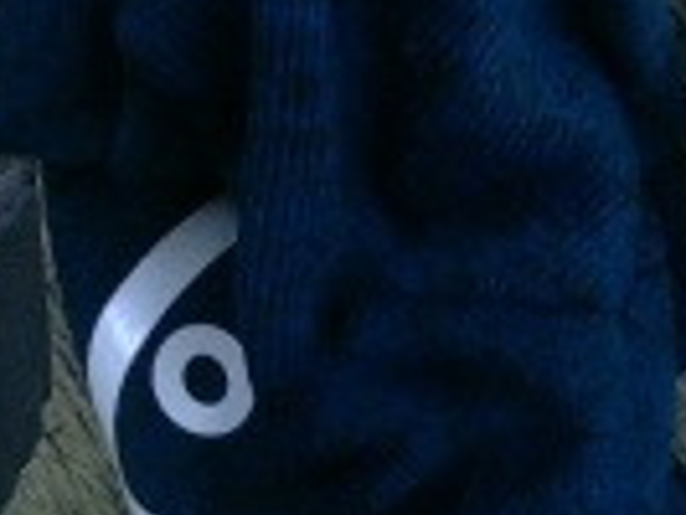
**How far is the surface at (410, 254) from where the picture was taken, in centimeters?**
It's roughly 15.2 centimeters from the lens.

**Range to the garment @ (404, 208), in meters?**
0.152 meters.

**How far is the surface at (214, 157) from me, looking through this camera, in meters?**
Maybe 0.158 meters.

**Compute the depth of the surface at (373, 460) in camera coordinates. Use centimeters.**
That's 15.1 centimeters.

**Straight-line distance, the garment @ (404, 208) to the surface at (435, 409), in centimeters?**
~2.7 centimeters

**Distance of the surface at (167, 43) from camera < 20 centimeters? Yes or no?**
Yes.

